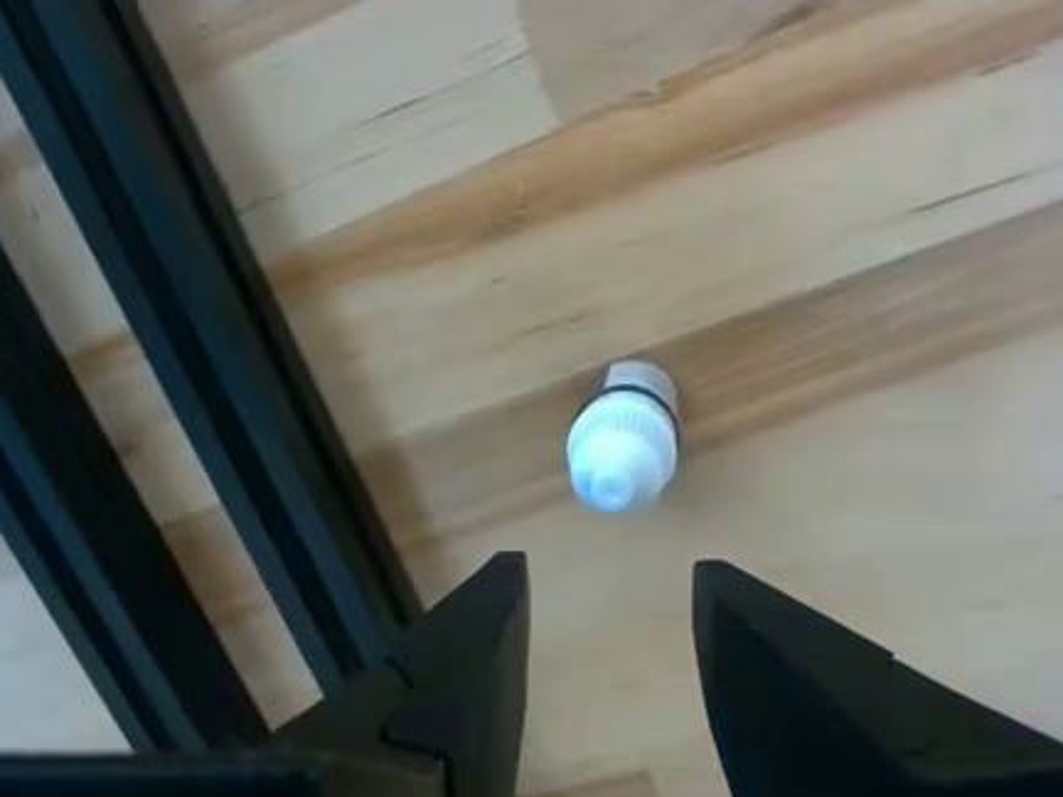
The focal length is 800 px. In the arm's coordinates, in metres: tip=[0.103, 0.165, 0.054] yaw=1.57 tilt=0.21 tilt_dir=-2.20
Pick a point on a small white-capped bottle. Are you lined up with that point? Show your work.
Small white-capped bottle: at (623, 448)
Going straight down, the gripper lands at: (634, 483)
Error right in the image ≈ 0.001 m
Error up in the image ≈ 0.016 m
Image right, in the arm's axes = (cos(yaw), sin(yaw)) = (cos(1.57), sin(1.57)) = (0.001, 1.000)
Image up, in the arm's axes = (-sin(yaw), cos(yaw)) = (-1.000, 0.001)
Move = error right · image right + error up · image up = 0.001 · (0.001, 1.000) + 0.016 · (-1.000, 0.001) = (-0.016, 0.001) m
Target = tip + move = (0.103, 0.165) + (-0.016, 0.001) = (0.087, 0.166) m
Distance to move = √((-0.016)² + 0.001²) = 0.016 m
Lined up (within 0.02 m)? 0.016 < 0.02, so yes
